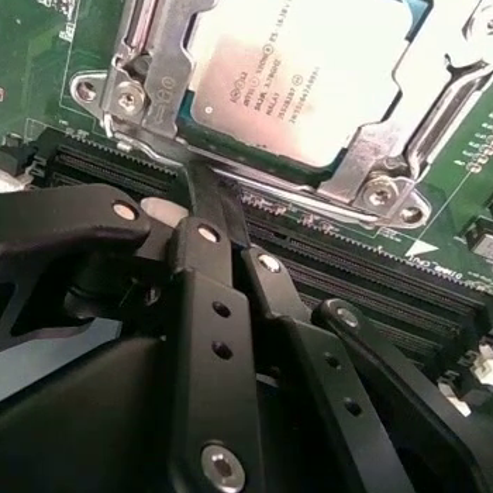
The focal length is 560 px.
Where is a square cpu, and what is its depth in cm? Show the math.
Position in the image: (304, 47)
Edges: (210, 28), (394, 99)
Span in the image = √((394 − 210)² + (99 − 28)²) = 197 px
Physical span ≈ 4.6 cm
Distance = focal length × physical span / span in the image = 560 × 4.6 / 197 = 13.1 cm
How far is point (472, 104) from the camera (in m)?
0.128
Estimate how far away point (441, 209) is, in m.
0.150
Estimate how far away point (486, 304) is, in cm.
16.0
